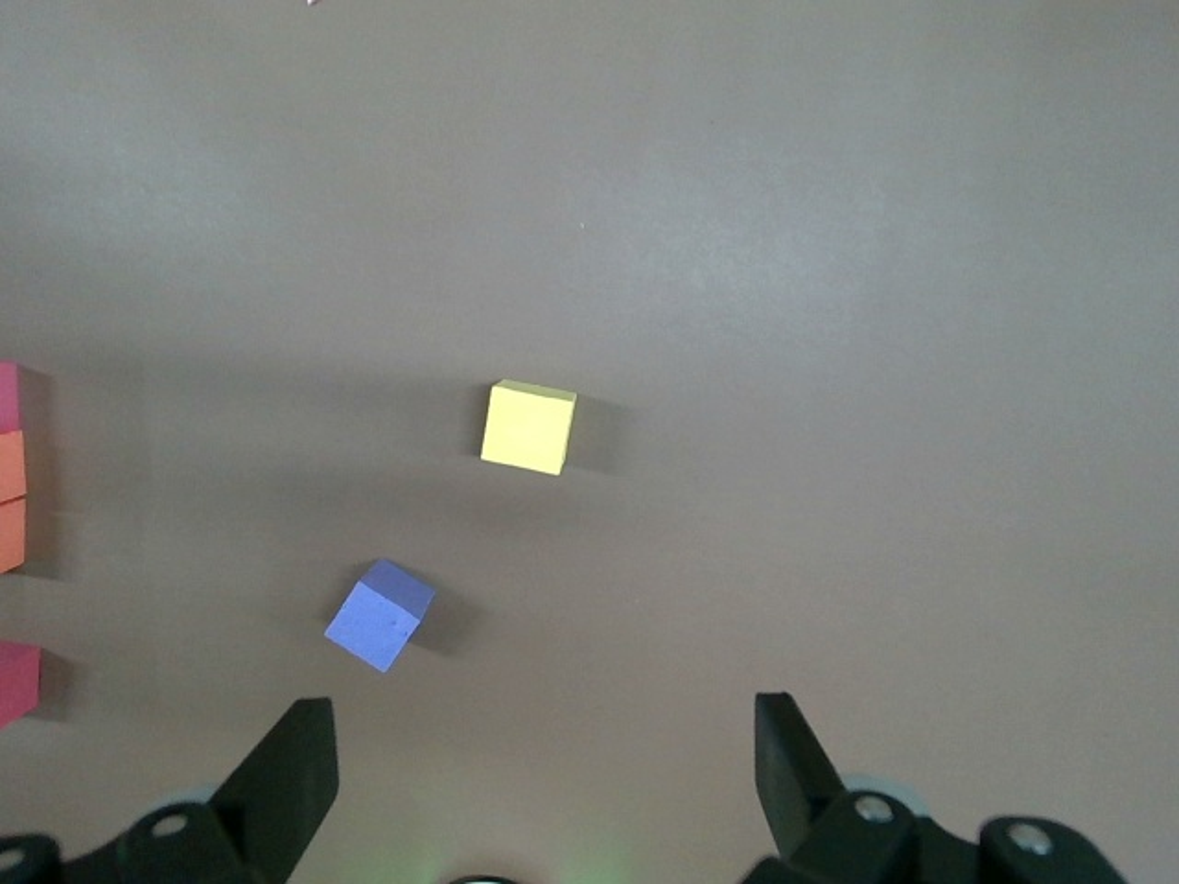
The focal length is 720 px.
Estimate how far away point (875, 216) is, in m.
0.572
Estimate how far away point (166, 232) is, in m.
0.589
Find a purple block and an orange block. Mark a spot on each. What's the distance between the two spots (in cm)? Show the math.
Purple block: pixel (382, 612), depth ≈ 58.3 cm
Orange block: pixel (13, 487), depth ≈ 62.1 cm
Difference across the image ≈ 35.1 cm
Depth difference = 62.1 − 58.3 = 3.8 cm
Straight-line distance = √(difference across the image² + depth difference²) = √(35.1² + 3.8²) = 35.3 cm
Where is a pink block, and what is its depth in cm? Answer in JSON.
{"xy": [10, 376], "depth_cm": 61.3}
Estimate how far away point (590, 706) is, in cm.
66.2
